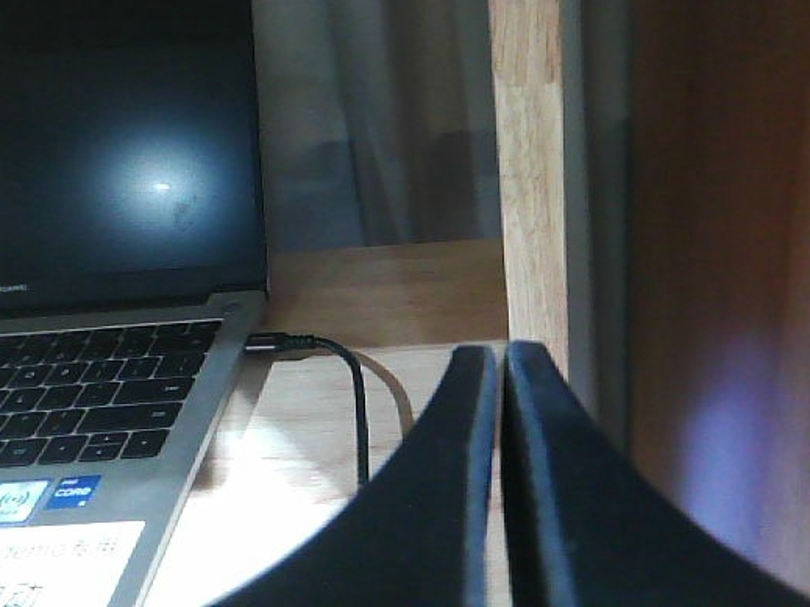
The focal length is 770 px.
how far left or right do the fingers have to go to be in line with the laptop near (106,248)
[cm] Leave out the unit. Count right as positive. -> -23.4
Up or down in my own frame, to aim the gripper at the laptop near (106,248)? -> down
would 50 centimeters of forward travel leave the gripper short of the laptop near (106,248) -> No
